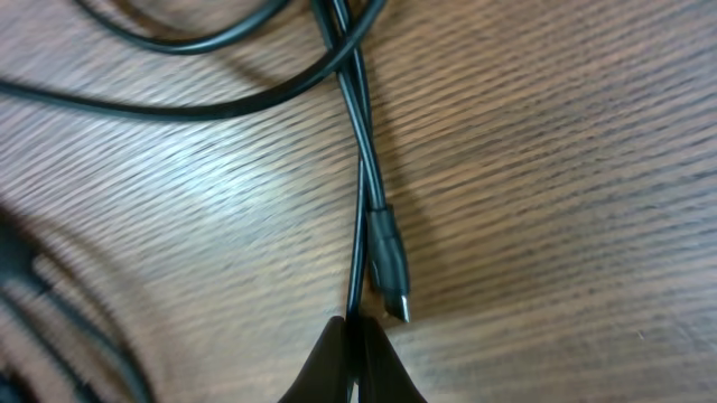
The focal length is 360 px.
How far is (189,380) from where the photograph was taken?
0.403 ft

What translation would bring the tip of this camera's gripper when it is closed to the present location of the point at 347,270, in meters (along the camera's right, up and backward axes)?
(-0.002, 0.016, -0.002)

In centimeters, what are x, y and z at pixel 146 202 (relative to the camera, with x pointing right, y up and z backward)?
(-6.0, 0.0, -10.4)

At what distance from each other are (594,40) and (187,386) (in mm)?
151

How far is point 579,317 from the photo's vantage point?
8.7 cm

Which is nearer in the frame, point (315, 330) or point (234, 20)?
point (234, 20)

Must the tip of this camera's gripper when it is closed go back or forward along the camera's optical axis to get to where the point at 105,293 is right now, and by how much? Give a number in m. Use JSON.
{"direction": "forward", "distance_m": 0.024}

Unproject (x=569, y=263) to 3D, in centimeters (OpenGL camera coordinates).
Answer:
(5.0, -1.5, -8.3)

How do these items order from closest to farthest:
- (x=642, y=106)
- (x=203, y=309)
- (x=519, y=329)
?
(x=642, y=106) → (x=519, y=329) → (x=203, y=309)

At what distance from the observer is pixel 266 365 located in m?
0.113

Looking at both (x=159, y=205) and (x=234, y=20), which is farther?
(x=159, y=205)

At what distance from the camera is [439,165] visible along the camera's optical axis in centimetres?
8.3

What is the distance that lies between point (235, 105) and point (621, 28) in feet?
0.269

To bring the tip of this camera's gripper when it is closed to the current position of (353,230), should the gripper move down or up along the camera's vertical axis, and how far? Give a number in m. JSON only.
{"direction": "up", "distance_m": 0.027}

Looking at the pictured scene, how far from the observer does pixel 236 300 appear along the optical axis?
0.353ft

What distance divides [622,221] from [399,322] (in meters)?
0.058

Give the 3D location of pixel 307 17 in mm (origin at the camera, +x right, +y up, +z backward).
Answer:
(-10, 40, -79)

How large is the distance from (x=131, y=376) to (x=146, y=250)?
53 mm

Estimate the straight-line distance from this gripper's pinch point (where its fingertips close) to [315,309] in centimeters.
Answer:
1.4

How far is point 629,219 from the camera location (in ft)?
0.255

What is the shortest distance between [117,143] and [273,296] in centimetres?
6.1

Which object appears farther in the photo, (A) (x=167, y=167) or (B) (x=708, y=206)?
(A) (x=167, y=167)

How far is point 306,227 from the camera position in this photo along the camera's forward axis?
3.75 inches

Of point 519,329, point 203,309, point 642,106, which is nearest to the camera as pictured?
point 642,106

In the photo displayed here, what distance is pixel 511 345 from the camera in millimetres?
93

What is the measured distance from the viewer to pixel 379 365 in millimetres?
66

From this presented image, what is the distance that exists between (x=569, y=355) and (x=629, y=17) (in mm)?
77
